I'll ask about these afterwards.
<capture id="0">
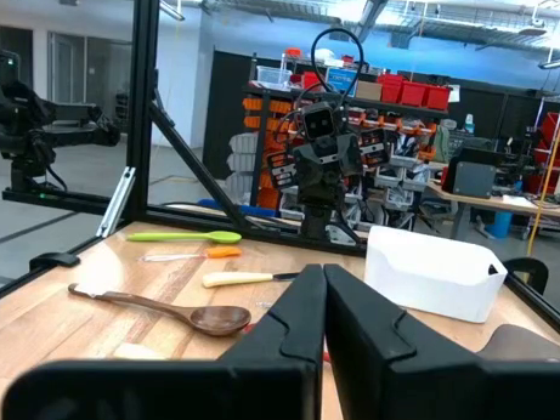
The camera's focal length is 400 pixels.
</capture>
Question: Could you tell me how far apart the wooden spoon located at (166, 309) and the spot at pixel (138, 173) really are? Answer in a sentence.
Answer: My estimate is 38.1 centimetres.

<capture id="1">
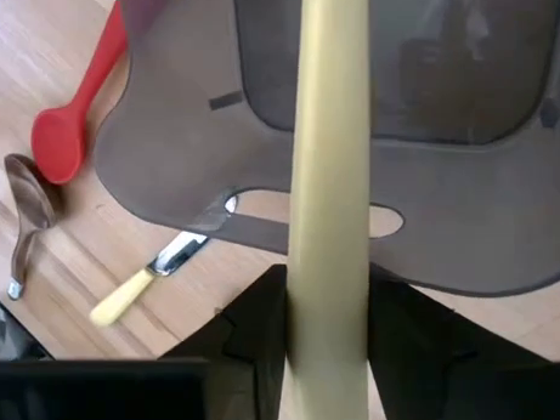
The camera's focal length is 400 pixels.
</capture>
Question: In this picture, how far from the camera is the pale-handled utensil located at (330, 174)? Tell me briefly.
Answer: Somewhere near 8.4 centimetres.

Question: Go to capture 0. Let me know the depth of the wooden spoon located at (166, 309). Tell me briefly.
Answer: Roughly 46.9 centimetres from the viewpoint.

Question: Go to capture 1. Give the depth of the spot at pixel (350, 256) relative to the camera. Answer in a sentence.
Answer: It's roughly 8.4 centimetres from the lens.

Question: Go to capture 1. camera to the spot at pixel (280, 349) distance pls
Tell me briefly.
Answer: 8.1 centimetres, roughly.

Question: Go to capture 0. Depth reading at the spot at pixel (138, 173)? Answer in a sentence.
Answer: That's 76.8 centimetres.

